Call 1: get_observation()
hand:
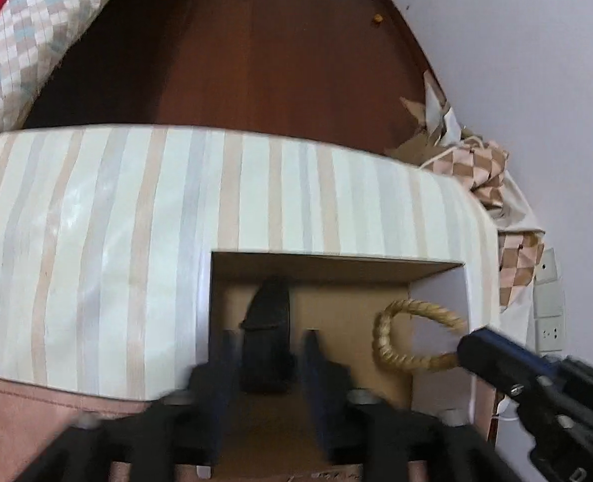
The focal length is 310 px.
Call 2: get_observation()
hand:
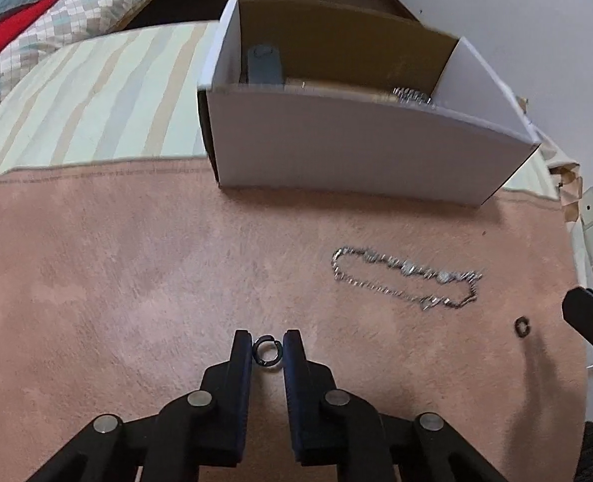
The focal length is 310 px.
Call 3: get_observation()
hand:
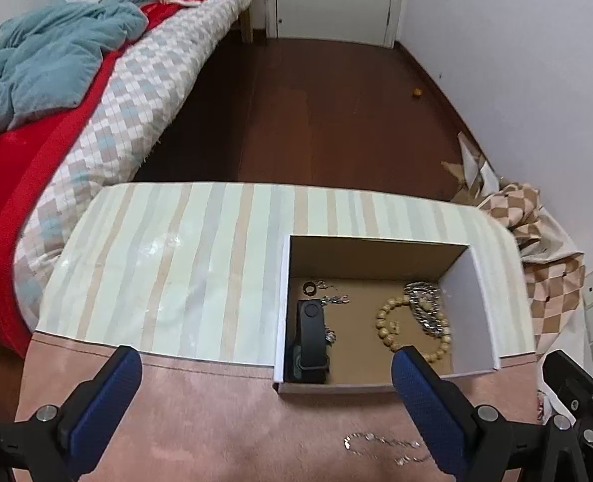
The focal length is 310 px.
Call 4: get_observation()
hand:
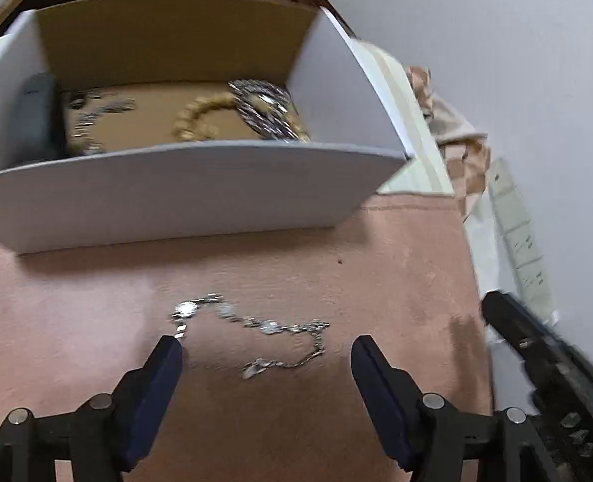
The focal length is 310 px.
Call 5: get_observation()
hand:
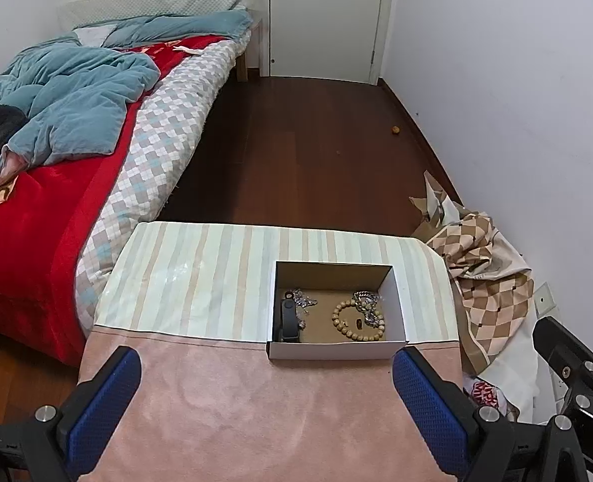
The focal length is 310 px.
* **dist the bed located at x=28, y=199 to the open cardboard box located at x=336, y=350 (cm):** 69.8
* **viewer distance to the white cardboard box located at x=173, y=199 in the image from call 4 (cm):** 10.5
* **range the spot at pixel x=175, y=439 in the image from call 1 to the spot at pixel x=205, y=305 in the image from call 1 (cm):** 7.9
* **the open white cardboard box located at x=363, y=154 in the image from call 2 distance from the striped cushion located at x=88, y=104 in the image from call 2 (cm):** 22.4
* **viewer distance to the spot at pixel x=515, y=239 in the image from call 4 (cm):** 61.3
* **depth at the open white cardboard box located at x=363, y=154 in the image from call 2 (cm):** 14.9
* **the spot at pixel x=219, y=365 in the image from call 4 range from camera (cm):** 12.7
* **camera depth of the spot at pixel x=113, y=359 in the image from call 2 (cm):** 12.2
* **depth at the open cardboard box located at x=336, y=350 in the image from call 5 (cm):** 37.2
